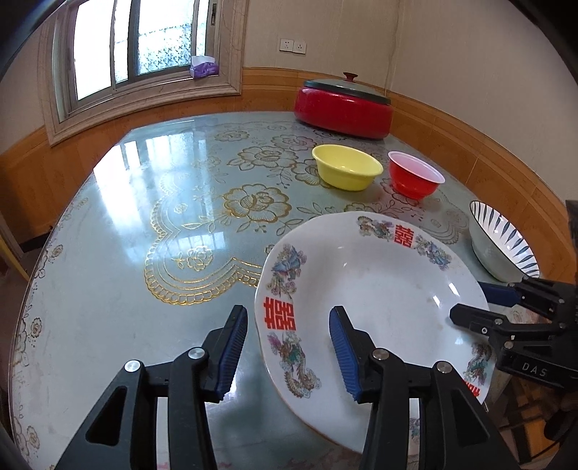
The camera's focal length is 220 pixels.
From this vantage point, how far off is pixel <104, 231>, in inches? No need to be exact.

9 inches.

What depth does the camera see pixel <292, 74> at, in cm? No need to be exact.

105 centimeters.

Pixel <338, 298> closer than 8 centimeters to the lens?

No.

